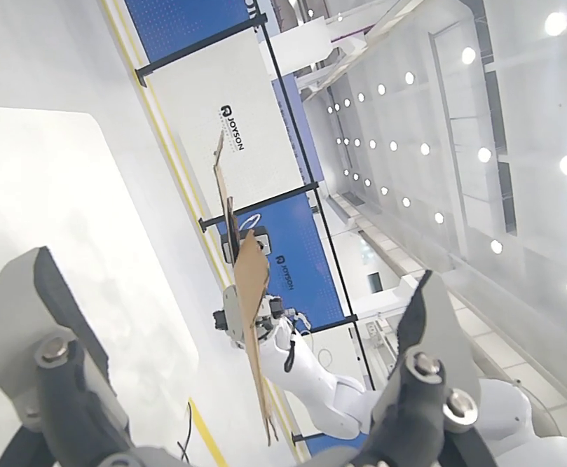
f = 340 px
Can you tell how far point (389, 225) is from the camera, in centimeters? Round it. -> The camera is 738 cm from point (389, 225).
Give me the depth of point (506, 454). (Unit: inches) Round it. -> Point (506, 454) sits about 17 in away.
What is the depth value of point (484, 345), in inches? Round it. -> I'd estimate 210 in.
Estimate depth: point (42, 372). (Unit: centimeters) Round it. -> I'd say 6 cm.
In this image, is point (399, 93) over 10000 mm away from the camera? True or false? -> False
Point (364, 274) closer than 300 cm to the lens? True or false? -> False
